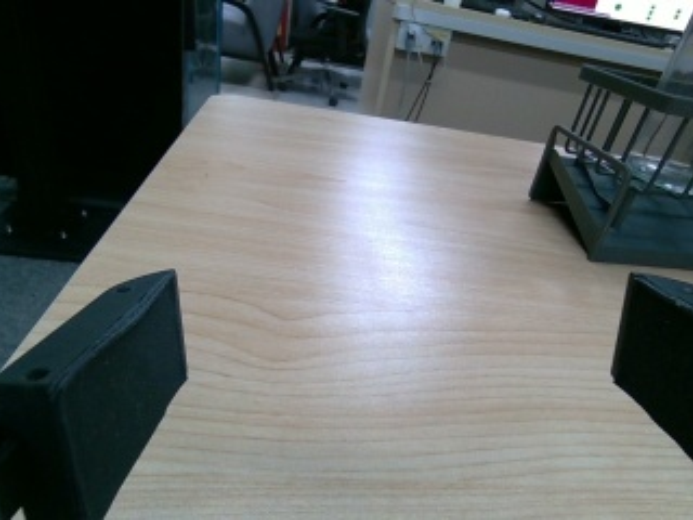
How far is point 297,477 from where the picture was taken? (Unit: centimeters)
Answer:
Its depth is about 14.1 centimeters.
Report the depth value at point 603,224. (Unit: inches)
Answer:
Maybe 11.5 inches.
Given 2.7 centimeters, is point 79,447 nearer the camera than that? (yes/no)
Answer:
no
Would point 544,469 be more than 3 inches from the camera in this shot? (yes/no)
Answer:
yes
